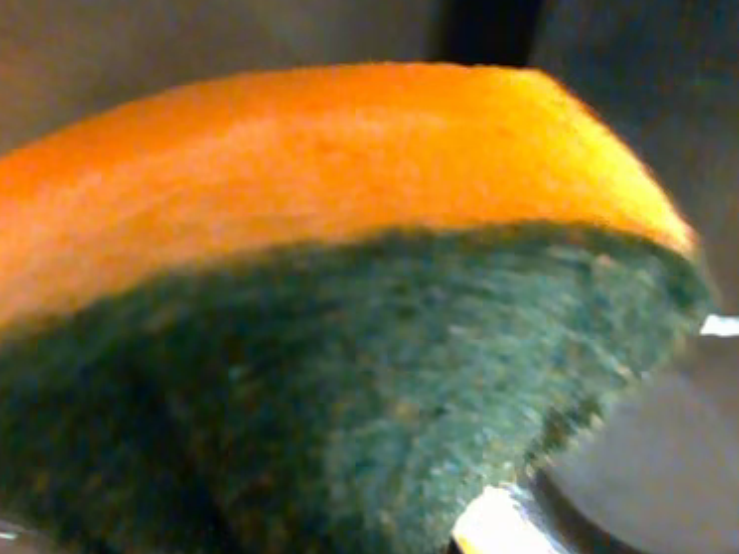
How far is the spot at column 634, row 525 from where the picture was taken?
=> Roughly 25.3 centimetres.
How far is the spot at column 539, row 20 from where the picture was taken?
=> Roughly 16.6 centimetres.
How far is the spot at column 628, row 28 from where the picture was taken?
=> Roughly 17.4 centimetres.
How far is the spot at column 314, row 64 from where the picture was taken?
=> Roughly 15.7 centimetres.
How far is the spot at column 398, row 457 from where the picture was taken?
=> Roughly 6.6 centimetres.
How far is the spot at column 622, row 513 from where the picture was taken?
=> Roughly 24.9 centimetres.
